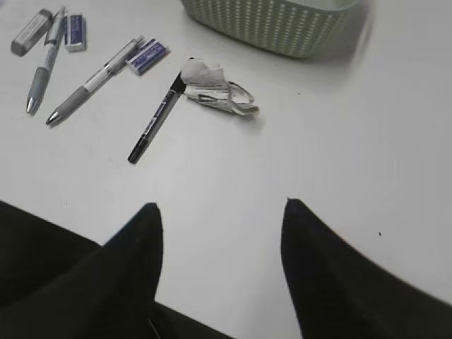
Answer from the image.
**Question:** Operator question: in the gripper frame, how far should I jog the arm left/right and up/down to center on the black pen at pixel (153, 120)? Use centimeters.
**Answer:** left: 6.7 cm and down: 3.9 cm

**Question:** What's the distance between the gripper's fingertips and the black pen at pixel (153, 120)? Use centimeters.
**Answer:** about 24.9 cm

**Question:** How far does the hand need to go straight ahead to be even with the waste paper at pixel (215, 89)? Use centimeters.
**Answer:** about 25.5 cm

